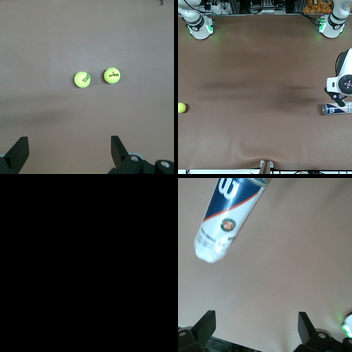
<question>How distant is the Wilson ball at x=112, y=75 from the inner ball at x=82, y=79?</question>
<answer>around 4.9 inches</answer>
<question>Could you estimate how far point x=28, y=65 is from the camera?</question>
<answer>around 23.4 inches</answer>
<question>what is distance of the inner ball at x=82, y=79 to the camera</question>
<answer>around 22.3 inches</answer>
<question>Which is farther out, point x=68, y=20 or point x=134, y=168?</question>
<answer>point x=68, y=20</answer>
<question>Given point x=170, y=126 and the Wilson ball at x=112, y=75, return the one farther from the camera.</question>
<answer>point x=170, y=126</answer>
